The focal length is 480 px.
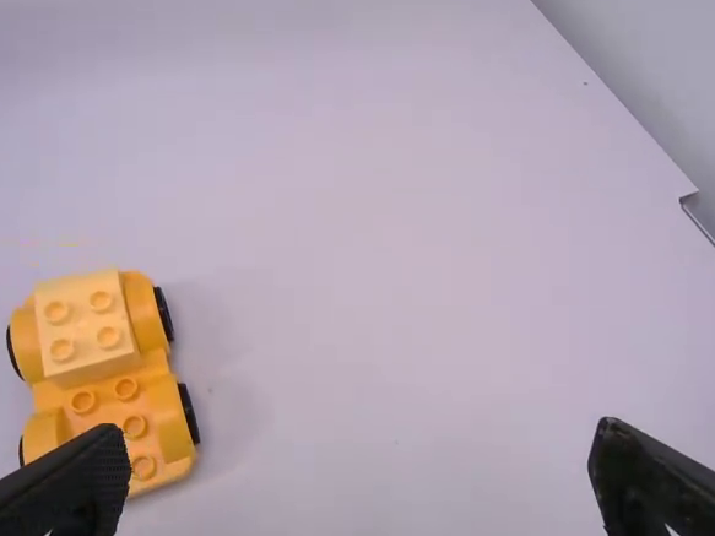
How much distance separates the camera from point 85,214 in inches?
9.94

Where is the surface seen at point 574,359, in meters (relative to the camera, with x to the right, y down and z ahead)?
(0.122, 0.052, 0.269)

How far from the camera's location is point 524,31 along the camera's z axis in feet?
1.401

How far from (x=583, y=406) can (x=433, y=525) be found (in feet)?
0.346

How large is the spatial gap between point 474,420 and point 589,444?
0.207 feet

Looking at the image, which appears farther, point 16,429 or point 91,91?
point 91,91

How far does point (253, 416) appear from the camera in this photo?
0.219m

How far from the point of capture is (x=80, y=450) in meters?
0.080

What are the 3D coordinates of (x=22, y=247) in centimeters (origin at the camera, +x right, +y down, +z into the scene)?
(-16.7, -1.0, 23.6)

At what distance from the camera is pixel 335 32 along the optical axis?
1.216 feet

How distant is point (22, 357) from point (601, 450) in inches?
7.89

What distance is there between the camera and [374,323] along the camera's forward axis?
255 millimetres

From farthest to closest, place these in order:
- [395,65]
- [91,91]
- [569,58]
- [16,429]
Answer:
[569,58] → [395,65] → [91,91] → [16,429]

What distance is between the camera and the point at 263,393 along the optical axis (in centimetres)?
22.5

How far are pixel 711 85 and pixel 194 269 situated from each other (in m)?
0.398

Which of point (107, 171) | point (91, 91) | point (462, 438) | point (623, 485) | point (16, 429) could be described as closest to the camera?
point (623, 485)

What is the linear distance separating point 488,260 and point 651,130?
0.789 ft

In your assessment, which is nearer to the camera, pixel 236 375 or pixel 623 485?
pixel 623 485

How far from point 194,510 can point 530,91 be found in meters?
0.369

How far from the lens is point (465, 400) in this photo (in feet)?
0.800

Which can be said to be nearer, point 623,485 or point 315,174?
point 623,485

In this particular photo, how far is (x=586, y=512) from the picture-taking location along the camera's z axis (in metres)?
0.228

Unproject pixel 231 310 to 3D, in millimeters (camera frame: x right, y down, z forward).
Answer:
(-64, 22, 242)
